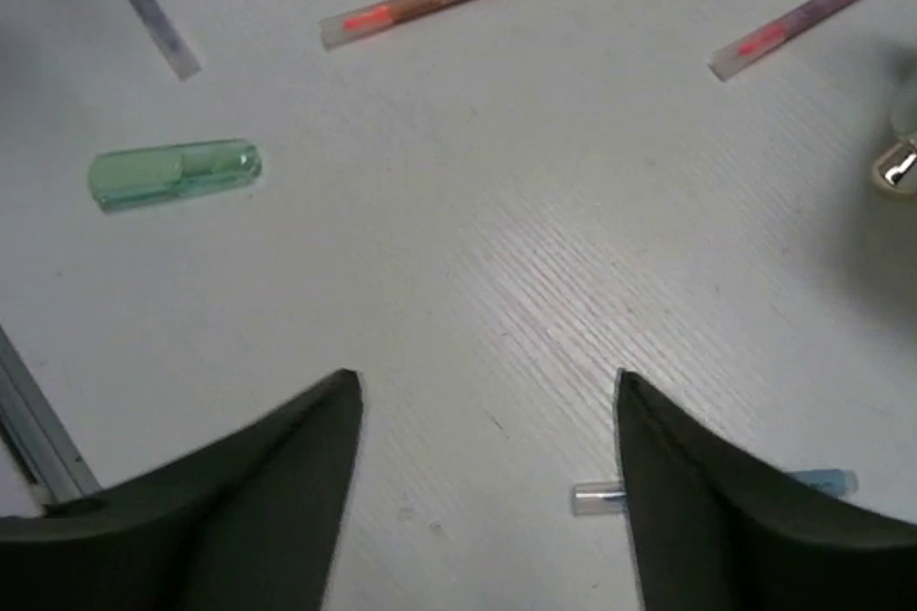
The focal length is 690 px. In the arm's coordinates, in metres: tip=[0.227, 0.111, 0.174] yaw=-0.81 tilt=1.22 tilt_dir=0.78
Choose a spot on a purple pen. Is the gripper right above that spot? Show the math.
Purple pen: at (739, 55)
Spot straight below the gripper: (515, 469)
Error right in the image ≈ 0.114 m
Error up in the image ≈ 0.209 m
Image right, in the arm's axes = (cos(yaw), sin(yaw)) = (cos(-0.81), sin(-0.81)) = (0.689, -0.724)
Image up, in the arm's axes = (-sin(yaw), cos(yaw)) = (0.724, 0.689)
Move = error right × image right + error up × image up = 0.114 × (0.689, -0.724) + 0.209 × (0.724, 0.689) = (0.230, 0.061) m
New position = tip + move = (0.227, 0.111) + (0.230, 0.061) = (0.457, 0.172) m
Length of the move = √(0.230² + 0.061²) = 0.238 m
Lined up (within 0.02 m)? 0.238 ≥ 0.02, so no
